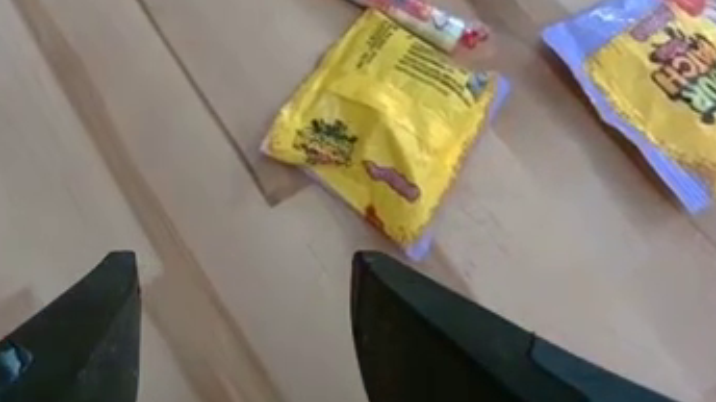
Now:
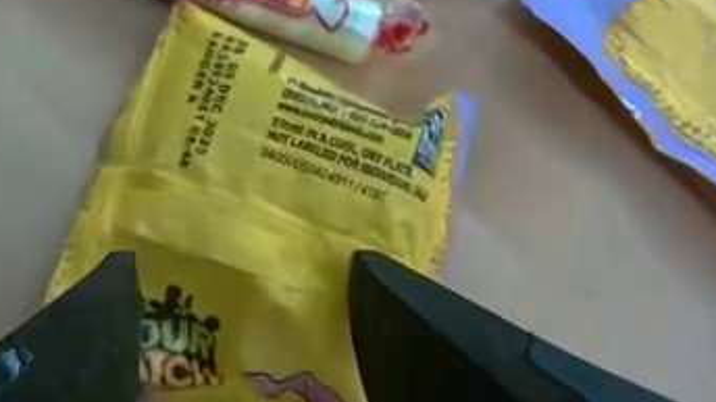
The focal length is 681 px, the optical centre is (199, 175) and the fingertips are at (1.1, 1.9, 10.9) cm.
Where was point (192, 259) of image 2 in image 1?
[352, 102]
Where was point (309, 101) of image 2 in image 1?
[422, 51]
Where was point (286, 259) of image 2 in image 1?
[397, 111]
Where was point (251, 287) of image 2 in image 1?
[377, 117]
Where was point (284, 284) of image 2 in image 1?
[394, 120]
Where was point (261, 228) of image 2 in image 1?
[388, 96]
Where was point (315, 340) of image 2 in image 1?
[401, 150]
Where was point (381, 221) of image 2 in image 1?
[446, 107]
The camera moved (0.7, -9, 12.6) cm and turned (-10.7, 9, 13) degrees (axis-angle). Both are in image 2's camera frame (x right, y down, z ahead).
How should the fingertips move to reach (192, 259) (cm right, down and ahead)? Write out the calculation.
Match in image 1: (352, 102)
Lens distortion: small
Corrected for the turn = (352, 102) rotated by (10.7, -9, -13) degrees = (212, -49)
Disparity in y = -49 − 259 = -308 px
Pixels from centre = -49 − 175 = -224 px
Depth = (focal length × move down − pixels from centre × move ahead) / disparity = (681 × (-9) − (-224) × 12.6) / (-308) = (-6129 − (-2822.4)) / (-308) = -3306.6 / (-308) = 10.7 cm
Right of the camera = (x − centre x) × depth / focal length = (192 − 199) × 10.7 / 681 = -0.1 cm
Down from the camera = (y − centre y) × depth / focal length = (259 − 175) × 10.7 / 681 = 1.3 cm
From the fingertips = (right, down, depth) − fingertips = (-0.1, 1.3, 10.7) − (1.1, 1.9, 10.9) = (-1.2, -0.6, -0.2) cm
Between the fingers? yes
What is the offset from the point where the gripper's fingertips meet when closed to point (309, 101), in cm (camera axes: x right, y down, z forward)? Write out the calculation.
Match in image 1: (422, 51)
Lens distortion: small
Corrected for the turn = (422, 51) rotated by (10.7, -9, -13) degrees = (270, -116)
Disparity in y = -116 − 101 = -217 px
Pixels from centre = -116 − 175 = -291 px
Depth = (focal length × move down − pixels from centre × move ahead) / disparity = (681 × (-9) − (-291) × 12.6) / (-217) = (-6129 − (-3666.6)) / (-217) = -2462.4 / (-217) = 11.3 cm
Right of the camera = (x − centre x) × depth / focal length = (309 − 199) × 11.3 / 681 = 1.8 cm
Down from the camera = (y − centre y) × depth / focal length = (101 − 175) × 11.3 / 681 = -1.2 cm
From the fingertips = (right, down, depth) − fingertips = (1.8, -1.2, 11.3) − (1.1, 1.9, 10.9) = (0.7, -3.1, 0.4) cm
Between the fingers? no
